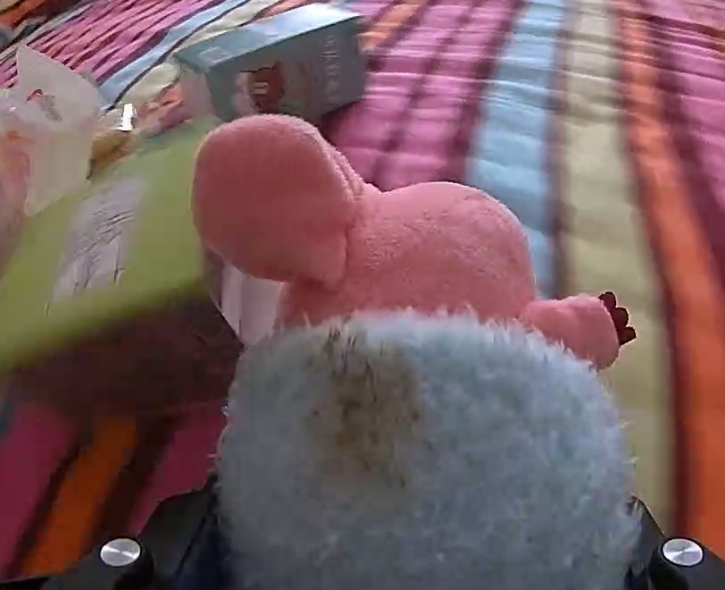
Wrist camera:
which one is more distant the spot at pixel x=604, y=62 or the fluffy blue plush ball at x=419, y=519 spot at pixel x=604, y=62
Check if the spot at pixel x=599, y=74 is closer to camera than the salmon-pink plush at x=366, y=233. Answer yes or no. No.
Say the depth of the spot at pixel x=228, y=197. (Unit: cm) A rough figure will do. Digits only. 9
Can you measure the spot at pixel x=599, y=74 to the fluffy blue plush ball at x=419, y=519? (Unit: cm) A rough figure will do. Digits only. 31
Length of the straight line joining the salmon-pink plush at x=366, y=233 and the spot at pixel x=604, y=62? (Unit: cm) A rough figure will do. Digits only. 29
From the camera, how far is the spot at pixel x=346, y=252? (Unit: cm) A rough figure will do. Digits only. 9
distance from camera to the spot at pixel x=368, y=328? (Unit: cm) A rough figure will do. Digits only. 8
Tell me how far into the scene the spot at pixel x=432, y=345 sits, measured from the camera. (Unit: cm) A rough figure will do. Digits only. 8
